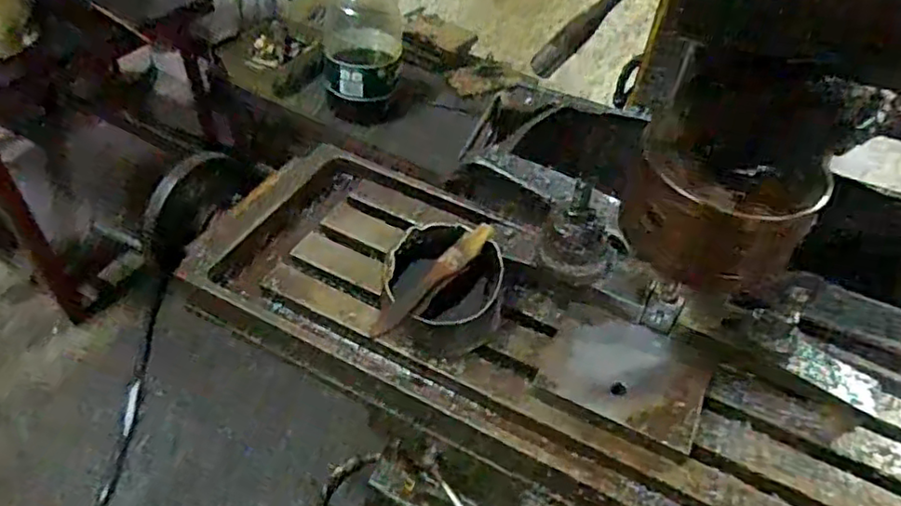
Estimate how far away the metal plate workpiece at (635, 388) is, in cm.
52.7
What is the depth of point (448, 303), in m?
0.525
